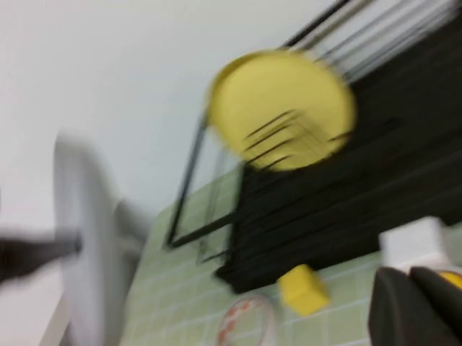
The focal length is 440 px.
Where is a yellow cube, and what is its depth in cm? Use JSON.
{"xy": [302, 289], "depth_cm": 47.6}
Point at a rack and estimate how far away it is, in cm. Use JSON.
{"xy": [346, 202], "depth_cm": 50.4}
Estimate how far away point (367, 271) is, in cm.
46.7
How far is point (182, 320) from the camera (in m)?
0.638
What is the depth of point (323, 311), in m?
0.476
